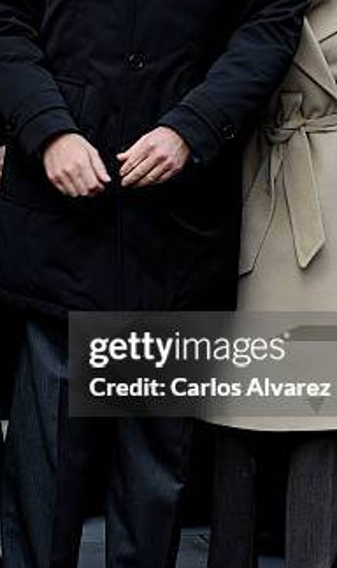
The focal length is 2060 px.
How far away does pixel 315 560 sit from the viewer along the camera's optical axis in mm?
4515

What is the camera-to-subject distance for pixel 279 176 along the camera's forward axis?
4.43m

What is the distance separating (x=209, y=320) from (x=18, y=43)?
28.6 inches

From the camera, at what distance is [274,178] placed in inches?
174

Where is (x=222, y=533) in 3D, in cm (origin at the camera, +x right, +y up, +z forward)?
(12, -55, 459)

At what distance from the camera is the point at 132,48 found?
4.06m

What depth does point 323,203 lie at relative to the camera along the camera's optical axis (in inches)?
174

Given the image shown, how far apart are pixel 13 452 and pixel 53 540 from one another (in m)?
0.20

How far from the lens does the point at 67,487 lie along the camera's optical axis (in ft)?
13.8

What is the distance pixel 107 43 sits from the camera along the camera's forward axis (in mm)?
4062

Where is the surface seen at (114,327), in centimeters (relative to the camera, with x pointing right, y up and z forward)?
(-11, -9, 414)

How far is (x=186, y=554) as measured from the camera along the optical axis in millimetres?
5191

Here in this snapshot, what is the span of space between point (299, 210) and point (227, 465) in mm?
607

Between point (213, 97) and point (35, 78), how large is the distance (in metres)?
0.35

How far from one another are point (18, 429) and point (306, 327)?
2.23 ft

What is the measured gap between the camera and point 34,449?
419 cm

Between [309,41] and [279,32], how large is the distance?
0.19 m

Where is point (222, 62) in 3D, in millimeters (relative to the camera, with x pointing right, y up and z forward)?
(107, 441, 4104)
